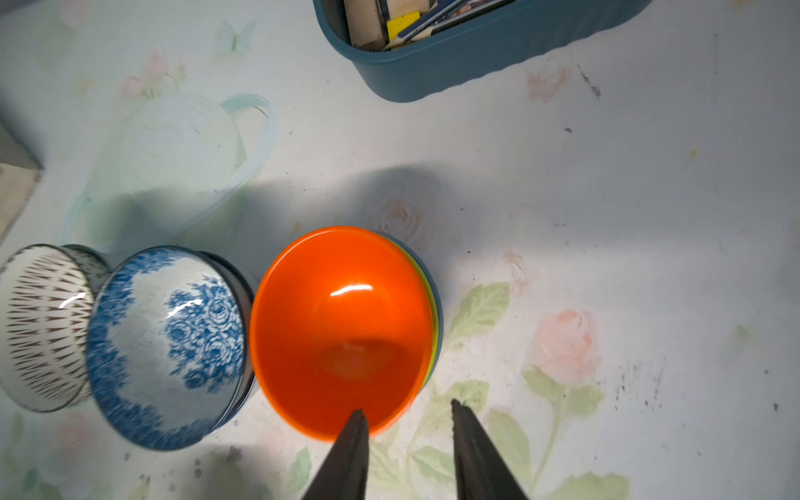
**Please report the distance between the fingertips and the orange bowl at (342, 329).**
10.8cm

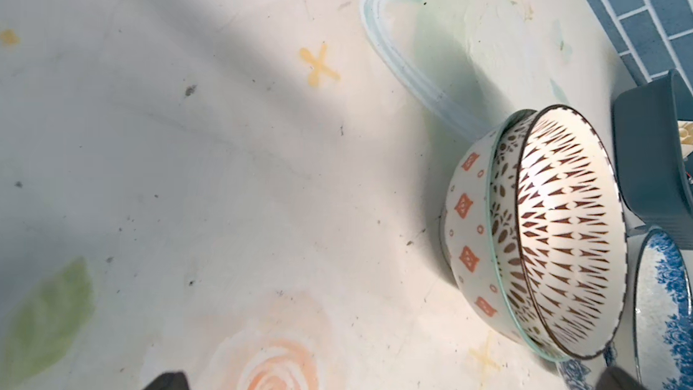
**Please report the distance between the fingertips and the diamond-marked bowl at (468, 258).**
10.1cm

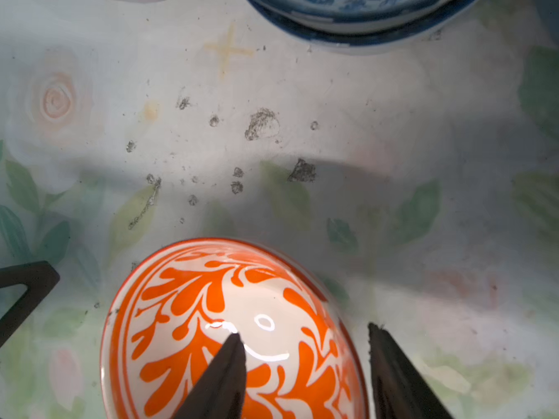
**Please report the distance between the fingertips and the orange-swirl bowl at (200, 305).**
6.9cm

